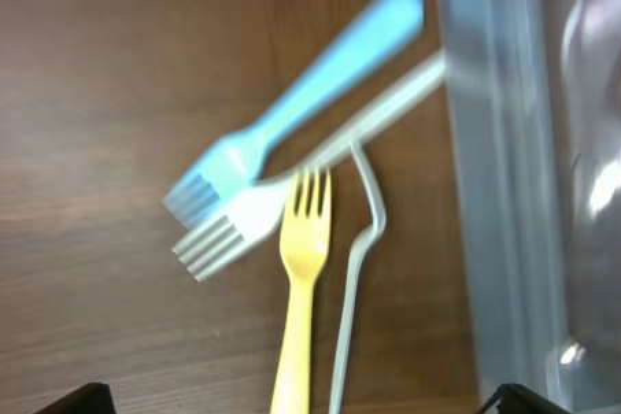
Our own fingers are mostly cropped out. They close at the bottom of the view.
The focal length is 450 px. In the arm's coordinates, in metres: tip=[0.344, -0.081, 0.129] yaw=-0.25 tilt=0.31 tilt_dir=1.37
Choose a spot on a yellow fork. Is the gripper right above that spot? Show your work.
Yellow fork: pixel (305, 232)
Spot straight below the gripper: (307, 272)
Offset right in the picture ≈ -0.002 m
Offset up in the picture ≈ 0.021 m
Picture right, in the arm's axes = (cos(yaw), sin(yaw)) = (cos(-0.25), sin(-0.25)) = (0.969, -0.247)
Picture up, in the arm's axes = (-sin(yaw), cos(yaw)) = (0.247, 0.969)
Move = offset right × picture right + offset up × picture up = -0.002 × (0.969, -0.247) + 0.021 × (0.247, 0.969) = (0.003, 0.021) m
Target = tip + move = (0.344, -0.081) + (0.003, 0.021) = (0.347, -0.060) m
Length of the move = √(0.003² + 0.021²) = 0.021 m
Lined up (within 0.02 m)? 0.021 ≥ 0.02, so no
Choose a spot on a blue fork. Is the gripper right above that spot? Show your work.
Blue fork: pixel (226, 170)
Spot straight below the gripper: (307, 272)
Offset right in the picture ≈ -0.042 m
Offset up in the picture ≈ 0.052 m
Picture right, in the arm's axes = (cos(yaw), sin(yaw)) = (cos(-0.25), sin(-0.25)) = (0.969, -0.247)
Picture up, in the arm's axes = (-sin(yaw), cos(yaw)) = (0.247, 0.969)
Move = offset right × picture right + offset up × picture up = -0.042 × (0.969, -0.247) + 0.052 × (0.247, 0.969) = (-0.028, 0.061) m
Target = tip + move = (0.344, -0.081) + (-0.028, 0.061) = (0.316, -0.020) m
Length of the move = √((-0.028)² + 0.061²) = 0.067 m
Lined up (within 0.02 m)? 0.067 ≥ 0.02, so no
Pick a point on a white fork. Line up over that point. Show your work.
White fork: pixel (241, 224)
Spot straight below the gripper: (307, 272)
Offset right in the picture ≈ -0.035 m
Offset up in the picture ≈ 0.025 m
Picture right, in the arm's axes = (cos(yaw), sin(yaw)) = (cos(-0.25), sin(-0.25)) = (0.969, -0.247)
Picture up, in the arm's axes = (-sin(yaw), cos(yaw)) = (0.247, 0.969)
Move = offset right × picture right + offset up × picture up = -0.035 × (0.969, -0.247) + 0.025 × (0.247, 0.969) = (-0.028, 0.033) m
Target = tip + move = (0.344, -0.081) + (-0.028, 0.033) = (0.316, -0.048) m
Length of the move = √((-0.028)² + 0.033²) = 0.043 m
Lined up already (within 0.02 m)? 0.043 ≥ 0.02, so no
